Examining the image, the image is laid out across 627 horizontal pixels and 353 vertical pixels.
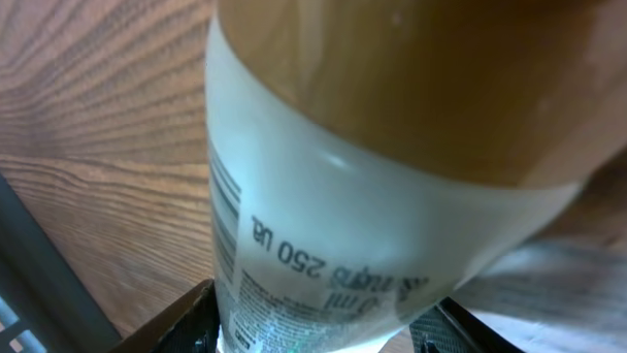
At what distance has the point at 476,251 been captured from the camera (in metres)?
0.08

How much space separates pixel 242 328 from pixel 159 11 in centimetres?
9.1

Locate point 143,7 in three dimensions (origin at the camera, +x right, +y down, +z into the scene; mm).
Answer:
(-51, -51, 100)

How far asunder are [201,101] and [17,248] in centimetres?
27.1

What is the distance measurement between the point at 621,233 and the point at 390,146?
48mm

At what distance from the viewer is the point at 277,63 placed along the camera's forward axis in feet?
0.27

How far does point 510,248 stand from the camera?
8.0cm

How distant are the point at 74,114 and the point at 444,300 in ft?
0.56

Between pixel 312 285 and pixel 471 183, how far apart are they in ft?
0.13

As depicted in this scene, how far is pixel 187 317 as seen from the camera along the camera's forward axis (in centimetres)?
7.2

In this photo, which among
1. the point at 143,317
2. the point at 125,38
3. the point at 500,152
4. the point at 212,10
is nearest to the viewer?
the point at 500,152

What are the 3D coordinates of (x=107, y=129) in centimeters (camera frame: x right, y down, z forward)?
(-8.9, -2.0, 14.5)

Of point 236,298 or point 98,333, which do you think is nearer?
point 236,298

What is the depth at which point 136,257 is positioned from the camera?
20.2 cm

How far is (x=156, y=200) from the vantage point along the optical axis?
154 millimetres

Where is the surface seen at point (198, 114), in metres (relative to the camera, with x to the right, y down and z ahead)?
(-0.038, -0.021, 0.111)

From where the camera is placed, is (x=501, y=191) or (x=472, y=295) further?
(x=472, y=295)

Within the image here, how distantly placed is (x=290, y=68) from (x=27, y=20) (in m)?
0.13

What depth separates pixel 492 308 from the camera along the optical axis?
90 mm

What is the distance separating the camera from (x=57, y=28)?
128 millimetres

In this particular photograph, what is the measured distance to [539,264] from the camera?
3.02 inches

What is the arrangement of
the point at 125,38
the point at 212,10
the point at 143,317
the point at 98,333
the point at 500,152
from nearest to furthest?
the point at 500,152 → the point at 212,10 → the point at 125,38 → the point at 143,317 → the point at 98,333
